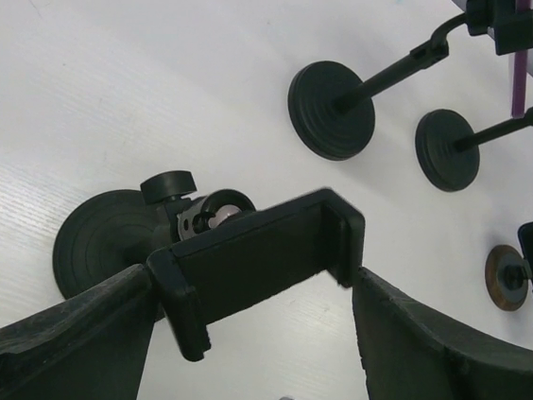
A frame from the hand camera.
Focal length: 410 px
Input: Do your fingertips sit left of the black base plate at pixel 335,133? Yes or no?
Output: yes
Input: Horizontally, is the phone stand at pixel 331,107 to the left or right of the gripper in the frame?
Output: right
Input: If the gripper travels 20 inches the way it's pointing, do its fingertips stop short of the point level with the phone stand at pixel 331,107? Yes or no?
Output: no
